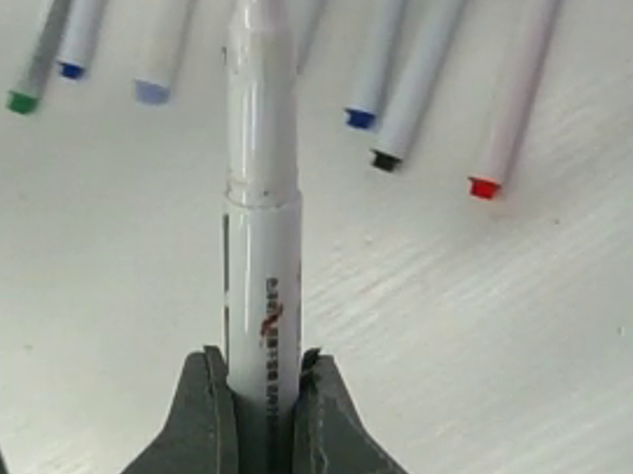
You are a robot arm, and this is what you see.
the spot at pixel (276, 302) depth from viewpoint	4.5 in
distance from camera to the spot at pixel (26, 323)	13.6 in
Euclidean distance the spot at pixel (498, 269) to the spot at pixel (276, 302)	6.3 in
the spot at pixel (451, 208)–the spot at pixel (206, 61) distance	4.1 in
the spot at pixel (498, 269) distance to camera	10.4 in
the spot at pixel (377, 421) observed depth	10.9 in
